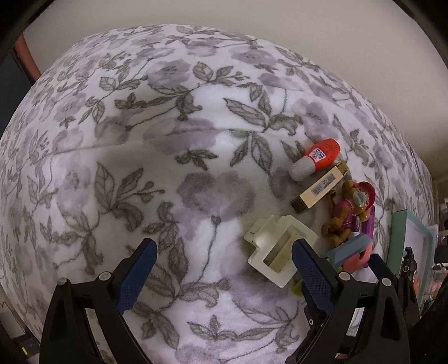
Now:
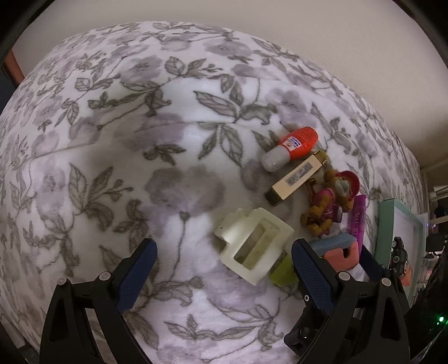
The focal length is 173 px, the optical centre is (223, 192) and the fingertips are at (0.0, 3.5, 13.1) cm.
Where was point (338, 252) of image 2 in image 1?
[354, 258]
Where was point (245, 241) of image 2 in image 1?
[274, 246]
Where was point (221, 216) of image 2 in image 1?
[251, 221]
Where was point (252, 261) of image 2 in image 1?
[278, 265]
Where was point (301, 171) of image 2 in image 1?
[325, 182]
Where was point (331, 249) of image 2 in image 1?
[349, 256]
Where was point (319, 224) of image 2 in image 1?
[339, 235]
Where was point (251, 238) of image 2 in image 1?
[278, 243]
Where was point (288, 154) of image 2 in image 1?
[314, 164]
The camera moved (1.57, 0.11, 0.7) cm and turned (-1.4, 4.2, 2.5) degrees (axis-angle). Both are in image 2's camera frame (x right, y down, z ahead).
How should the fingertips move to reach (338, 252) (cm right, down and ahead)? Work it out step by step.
In image 1: (354, 258)
Lens distortion: too large to triangulate
Depth by eye ≈ 12.7 cm
Right of the camera ≈ 10.7 cm
Down from the camera ≈ 5.6 cm
Offset = (right, down, depth) - fingertips = (10.7, 5.6, 12.7) - (0.0, 3.5, 13.1) = (10.7, 2.1, -0.4) cm
Between the fingers? no
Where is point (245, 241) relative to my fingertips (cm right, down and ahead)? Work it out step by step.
In image 1: (274, 246)
Lens distortion: too large to triangulate
Depth by eye ≈ 12.1 cm
Right of the camera ≈ 1.6 cm
Down from the camera ≈ 3.6 cm
Offset = (right, down, depth) - fingertips = (1.6, 3.6, 12.1) - (0.0, 3.5, 13.1) = (1.6, 0.1, -1.0) cm
Between the fingers? yes
